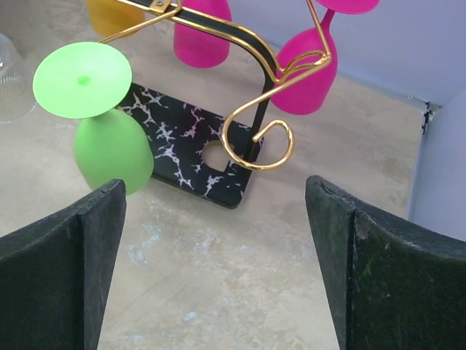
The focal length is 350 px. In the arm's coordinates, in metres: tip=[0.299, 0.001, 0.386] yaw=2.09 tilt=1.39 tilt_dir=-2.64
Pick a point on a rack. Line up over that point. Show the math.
Rack: at (202, 16)
Where the gripper would land: (194, 285)
Offset right in the picture ≈ -0.005 m (measured in the arm's xy plane; from this camera angle, the point appears right of the landing spot)
Offset up in the picture ≈ 0.203 m
Picture right, in the arm's axes = (cos(yaw), sin(yaw)) = (cos(2.09), sin(2.09)) = (-0.496, 0.868)
Picture up, in the arm's axes = (-sin(yaw), cos(yaw)) = (-0.868, -0.496)
Move = offset right × picture right + offset up × picture up = -0.005 × (-0.496, 0.868) + 0.203 × (-0.868, -0.496) = (-0.174, -0.105) m
New position = tip + move = (0.299, 0.001) + (-0.174, -0.105) = (0.125, -0.104) m
Length of the move = √((-0.174)² + (-0.105)²) = 0.203 m
Already lined up (within 0.02 m)? 0.203 ≥ 0.02, so no
